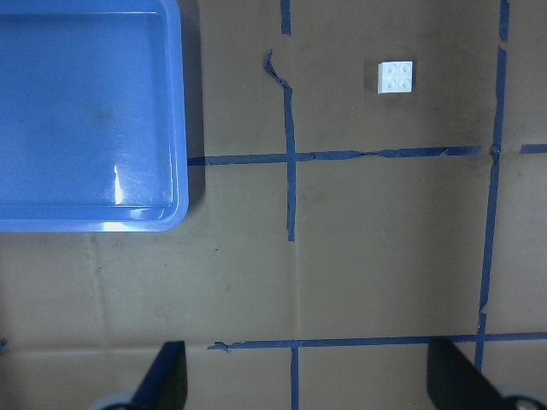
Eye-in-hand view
How should I move — left/right, up/down — so the gripper aims at the block (m)? No need to be exact.
=> Right: 0.11 metres; up: 0.17 metres.
Need depth of the block from the camera. Use m. No need to be exact.
=> Around 0.42 metres.
